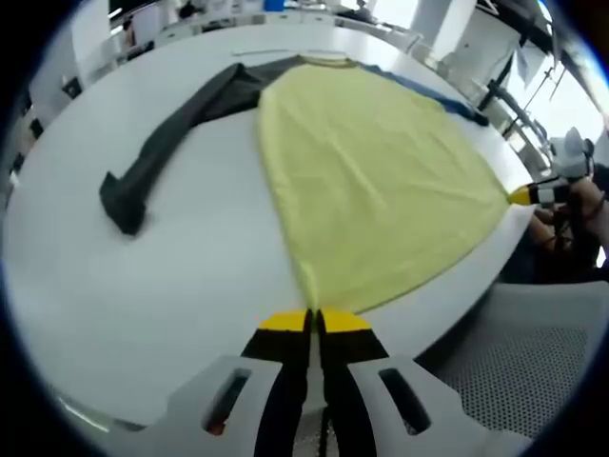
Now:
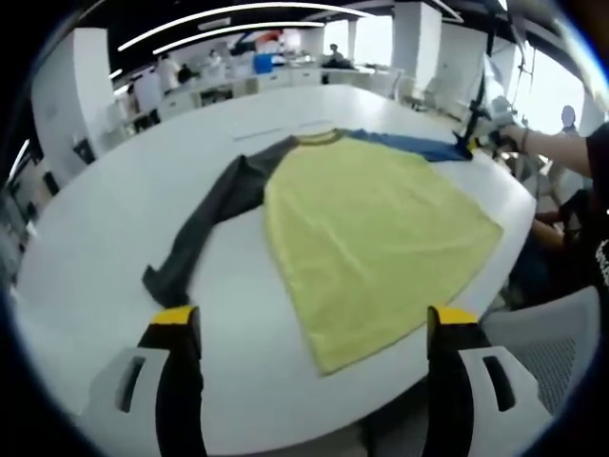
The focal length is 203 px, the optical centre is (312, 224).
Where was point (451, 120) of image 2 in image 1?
[461, 95]
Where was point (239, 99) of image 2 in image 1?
[243, 27]
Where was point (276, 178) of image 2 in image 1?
[276, 86]
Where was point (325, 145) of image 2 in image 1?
[336, 69]
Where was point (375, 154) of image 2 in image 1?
[390, 88]
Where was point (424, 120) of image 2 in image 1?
[440, 80]
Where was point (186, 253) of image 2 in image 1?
[155, 157]
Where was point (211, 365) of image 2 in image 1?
[164, 304]
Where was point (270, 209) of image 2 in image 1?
[265, 113]
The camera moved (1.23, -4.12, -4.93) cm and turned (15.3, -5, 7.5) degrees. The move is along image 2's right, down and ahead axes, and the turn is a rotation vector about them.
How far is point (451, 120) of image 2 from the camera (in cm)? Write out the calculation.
Match in image 1: (461, 95)
Lens distortion: too large to triangulate
Estimated depth ≈ 317.4 cm
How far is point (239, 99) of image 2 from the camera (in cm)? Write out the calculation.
Match in image 1: (243, 27)
Lens distortion: too large to triangulate
Estimated depth ≈ 79.8 cm
